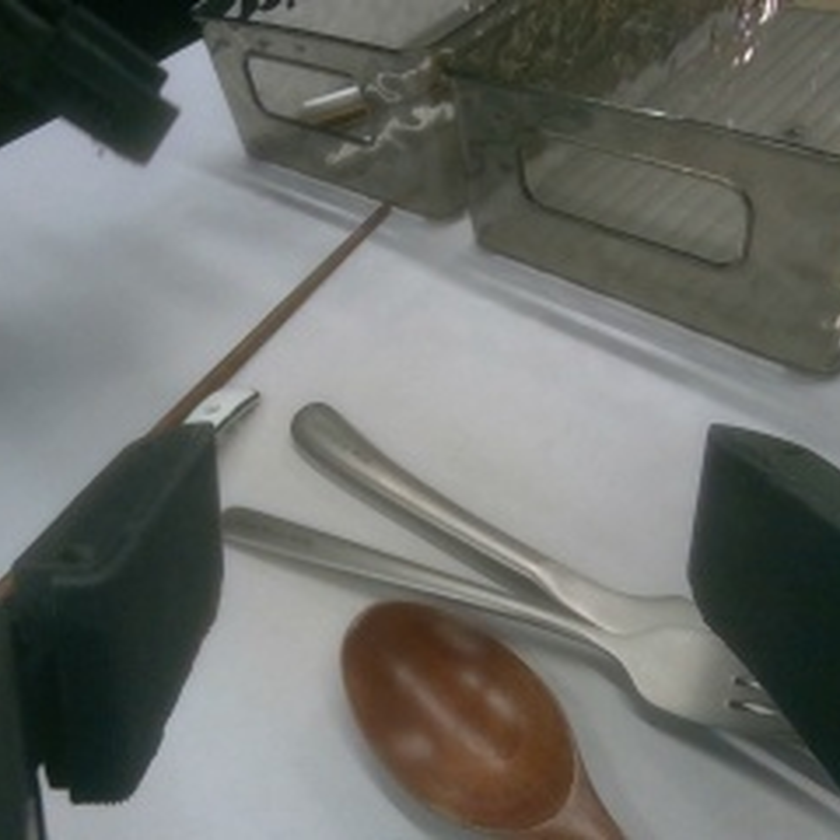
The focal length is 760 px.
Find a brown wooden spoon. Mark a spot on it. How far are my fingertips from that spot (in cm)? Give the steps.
Where the fingertips would meet: pixel (447, 464), depth ≈ 11.2 cm
Brown wooden spoon: pixel (460, 726), depth ≈ 17.1 cm
Ahead = object depth − fingertip depth = 17.1 − 11.2 = 5.9 cm
Right of the fingertips ≈ 0.7 cm
Down from the fingertips ≈ 6.2 cm
Straight-line distance = √(ahead² + right² + down²) = √(5.9² + 0.7² + 6.2²) = 8.6 cm
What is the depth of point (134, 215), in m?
0.40
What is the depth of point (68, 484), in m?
0.28
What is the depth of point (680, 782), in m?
0.17
